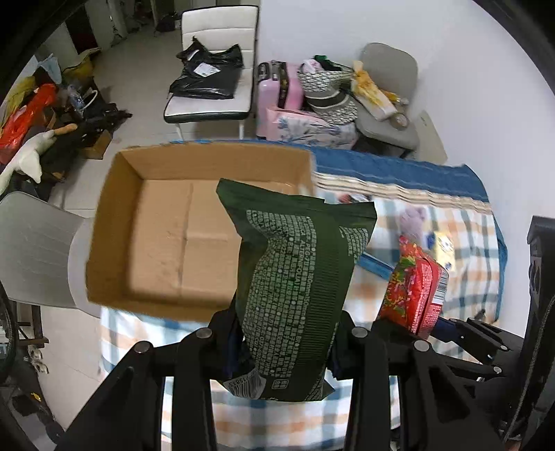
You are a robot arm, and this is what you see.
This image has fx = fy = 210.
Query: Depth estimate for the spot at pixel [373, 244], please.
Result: about 0.407 meters
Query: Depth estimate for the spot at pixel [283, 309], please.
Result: about 0.073 meters
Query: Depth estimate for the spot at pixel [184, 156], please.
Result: about 0.317 meters
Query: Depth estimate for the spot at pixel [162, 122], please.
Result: about 1.288 meters
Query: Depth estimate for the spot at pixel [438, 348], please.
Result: about 0.369 meters
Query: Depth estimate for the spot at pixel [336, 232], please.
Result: about 0.080 meters
